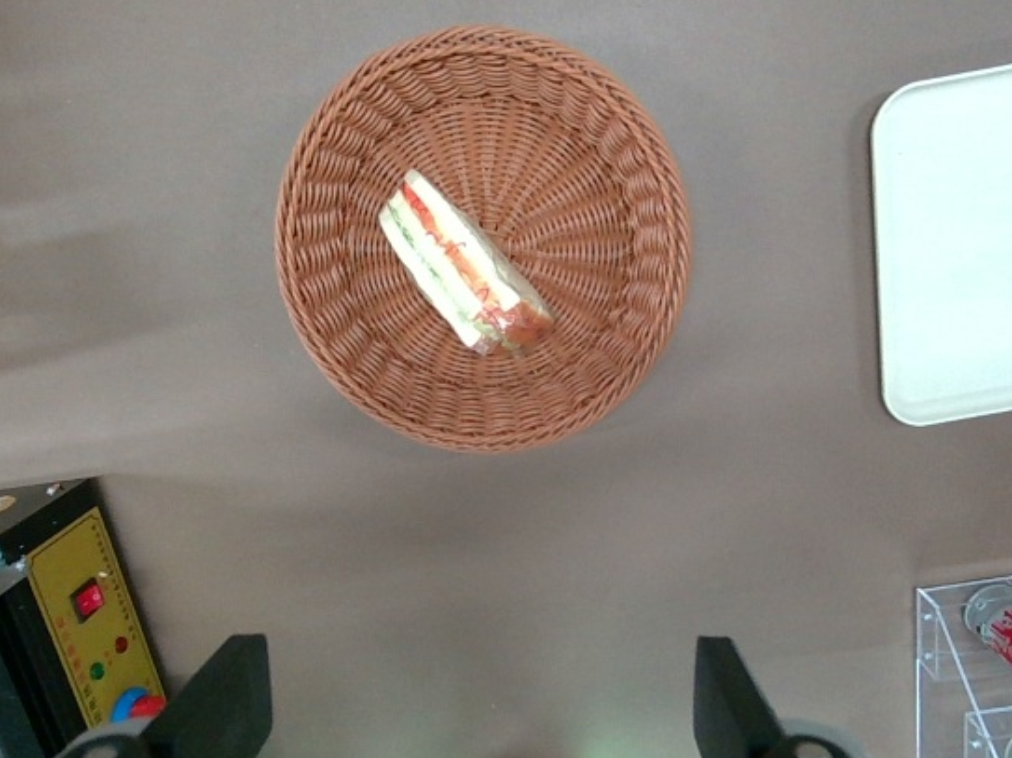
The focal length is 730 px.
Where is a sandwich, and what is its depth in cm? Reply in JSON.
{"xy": [461, 269], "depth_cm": 46.4}
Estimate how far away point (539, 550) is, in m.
0.636
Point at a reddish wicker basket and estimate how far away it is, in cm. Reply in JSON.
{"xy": [341, 313], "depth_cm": 54.9}
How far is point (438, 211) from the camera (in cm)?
48.6
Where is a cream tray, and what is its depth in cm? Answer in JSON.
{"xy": [1003, 239], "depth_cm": 55.8}
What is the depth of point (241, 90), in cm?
52.5
